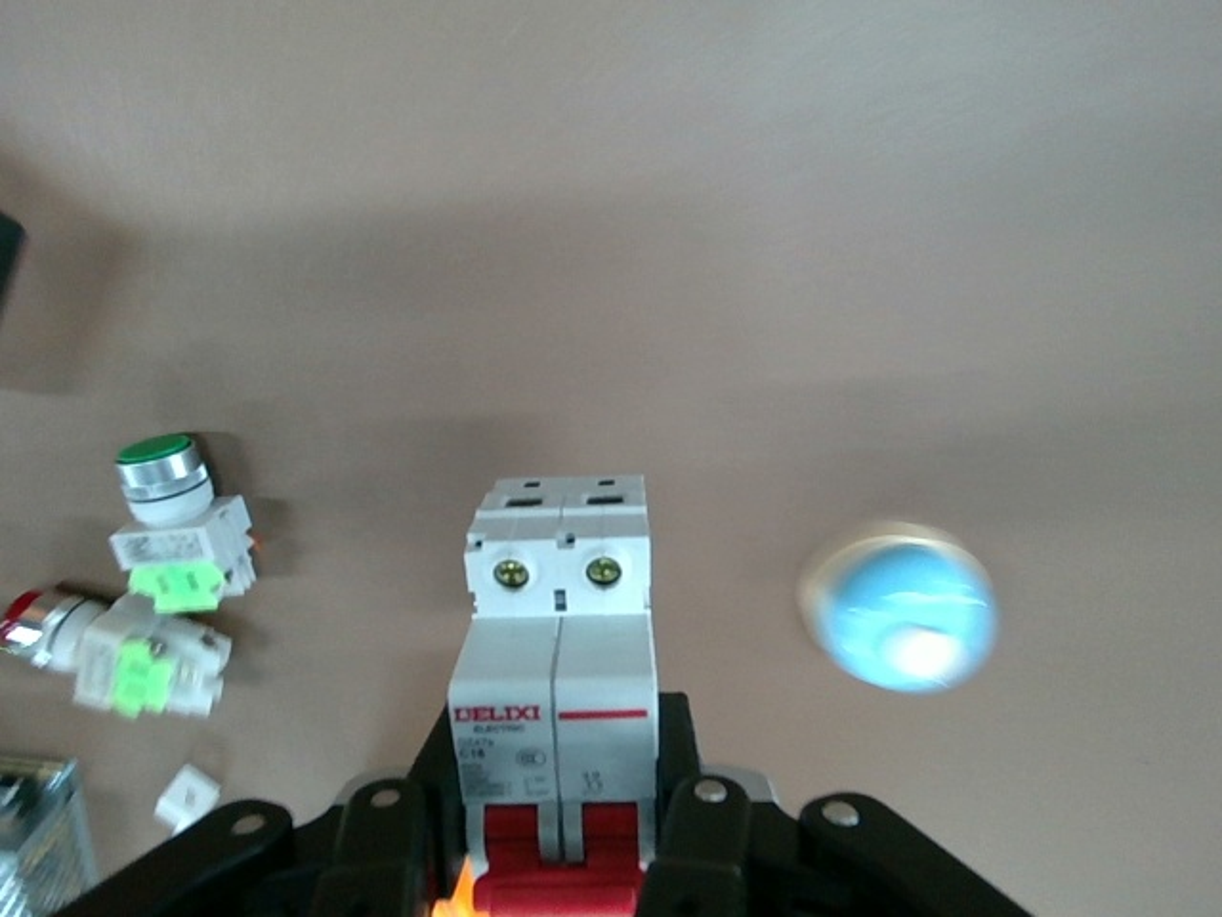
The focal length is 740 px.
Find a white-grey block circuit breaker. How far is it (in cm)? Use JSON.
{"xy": [554, 686], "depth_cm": 12.6}
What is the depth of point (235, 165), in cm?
24.8
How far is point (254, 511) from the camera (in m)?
0.297
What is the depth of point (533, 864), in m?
0.132
